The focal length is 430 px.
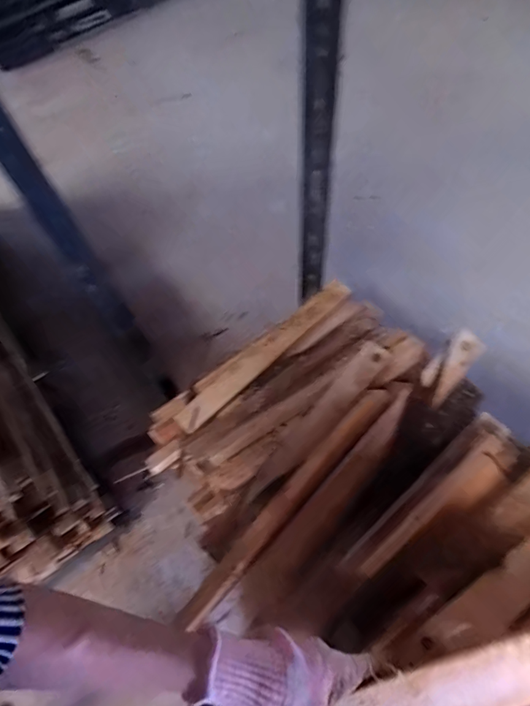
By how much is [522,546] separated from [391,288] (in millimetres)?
1085

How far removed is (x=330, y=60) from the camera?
1.959ft

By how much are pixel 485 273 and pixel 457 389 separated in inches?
32.95

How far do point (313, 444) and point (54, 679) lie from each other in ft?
1.750

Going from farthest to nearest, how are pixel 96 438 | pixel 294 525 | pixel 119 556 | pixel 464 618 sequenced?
1. pixel 96 438
2. pixel 119 556
3. pixel 294 525
4. pixel 464 618

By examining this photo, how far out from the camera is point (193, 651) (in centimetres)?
32.1

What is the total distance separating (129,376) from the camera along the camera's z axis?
4.988 ft

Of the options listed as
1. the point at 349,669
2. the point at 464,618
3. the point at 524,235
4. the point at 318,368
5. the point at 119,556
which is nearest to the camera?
the point at 349,669

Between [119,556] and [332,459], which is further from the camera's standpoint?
[119,556]

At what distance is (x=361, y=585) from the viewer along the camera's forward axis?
59.9 centimetres

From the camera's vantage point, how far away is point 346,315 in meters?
0.992

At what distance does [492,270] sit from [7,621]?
1568 mm

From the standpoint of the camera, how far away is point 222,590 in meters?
0.629

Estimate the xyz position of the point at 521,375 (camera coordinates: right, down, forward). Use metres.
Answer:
(0.813, 0.073, 1.375)

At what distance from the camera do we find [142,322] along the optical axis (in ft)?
4.973

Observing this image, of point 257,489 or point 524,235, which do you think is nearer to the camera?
point 257,489

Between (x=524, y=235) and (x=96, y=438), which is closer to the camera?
(x=96, y=438)

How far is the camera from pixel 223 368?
3.125 ft

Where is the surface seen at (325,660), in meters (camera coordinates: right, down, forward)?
(0.048, 0.243, 0.342)

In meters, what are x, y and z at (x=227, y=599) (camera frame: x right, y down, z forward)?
(-0.056, 0.366, 0.641)

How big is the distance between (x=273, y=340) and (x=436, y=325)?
0.770 m

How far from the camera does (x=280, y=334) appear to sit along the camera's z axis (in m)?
0.982

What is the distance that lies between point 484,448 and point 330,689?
437mm
